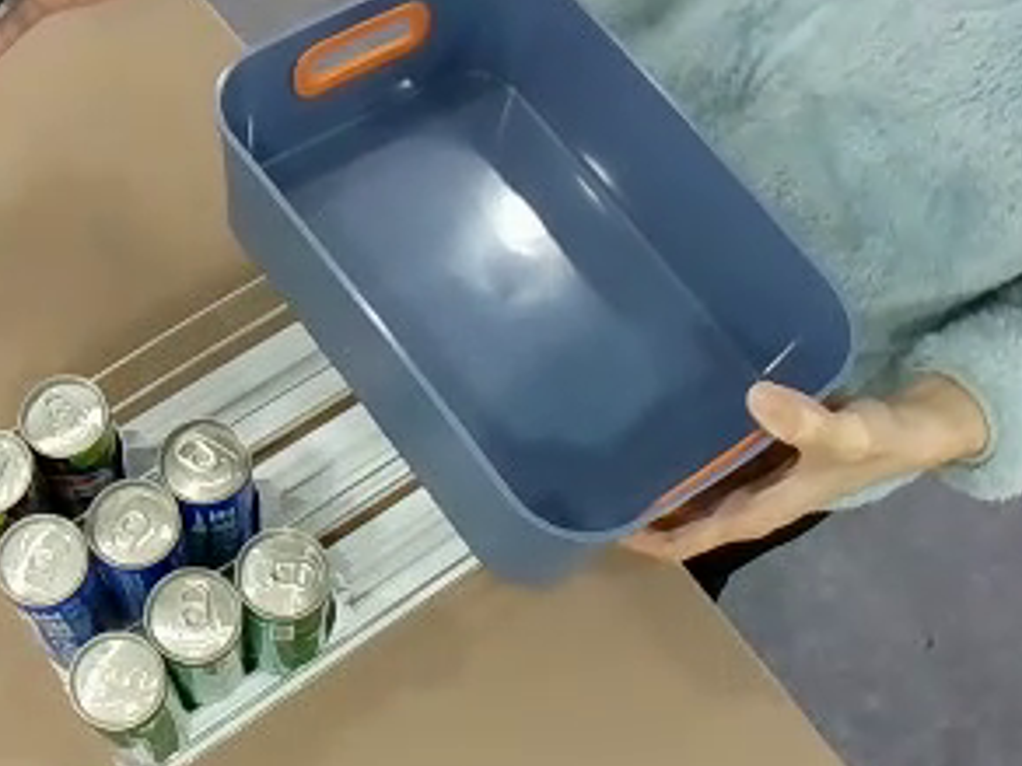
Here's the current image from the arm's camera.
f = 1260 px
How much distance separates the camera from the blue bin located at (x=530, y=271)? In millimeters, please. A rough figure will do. 656 millimetres or so.
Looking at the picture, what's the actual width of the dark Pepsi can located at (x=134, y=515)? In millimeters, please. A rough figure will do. 47 millimetres
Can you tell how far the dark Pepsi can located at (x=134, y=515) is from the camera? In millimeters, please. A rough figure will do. The dark Pepsi can located at (x=134, y=515) sits about 661 millimetres away.
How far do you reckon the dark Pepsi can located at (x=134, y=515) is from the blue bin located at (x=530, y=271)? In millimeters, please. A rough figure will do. About 247 millimetres.
